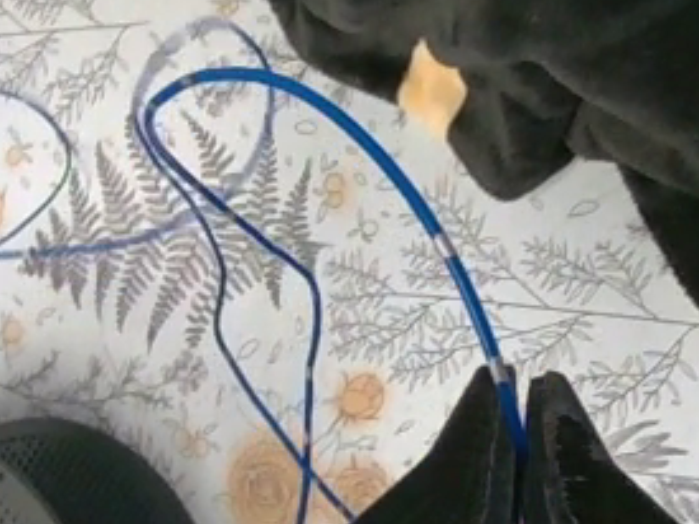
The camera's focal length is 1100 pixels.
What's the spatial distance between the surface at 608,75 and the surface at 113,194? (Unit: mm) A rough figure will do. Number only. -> 274
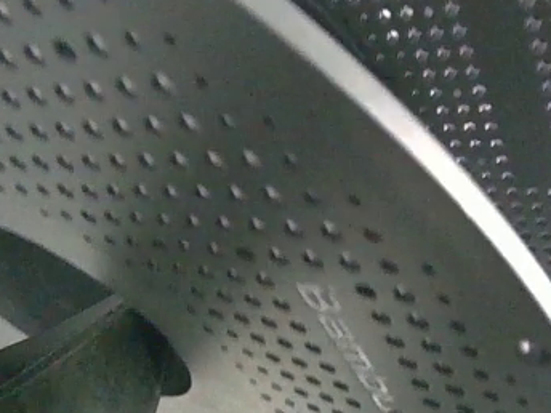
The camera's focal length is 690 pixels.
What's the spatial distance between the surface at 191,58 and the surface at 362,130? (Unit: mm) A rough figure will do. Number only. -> 18
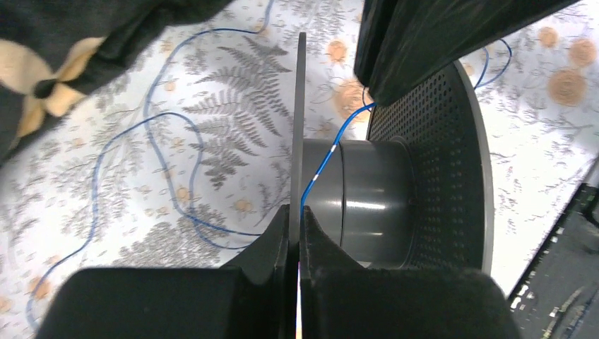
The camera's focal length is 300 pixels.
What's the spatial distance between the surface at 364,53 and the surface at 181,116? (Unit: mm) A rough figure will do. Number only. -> 241
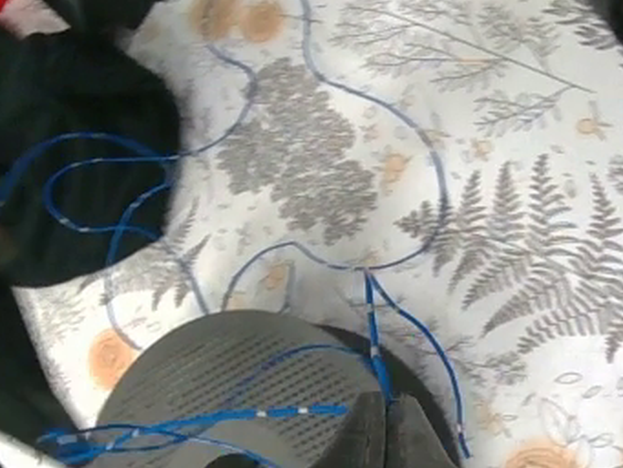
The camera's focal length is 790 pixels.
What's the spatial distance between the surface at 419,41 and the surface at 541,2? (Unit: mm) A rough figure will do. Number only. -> 73
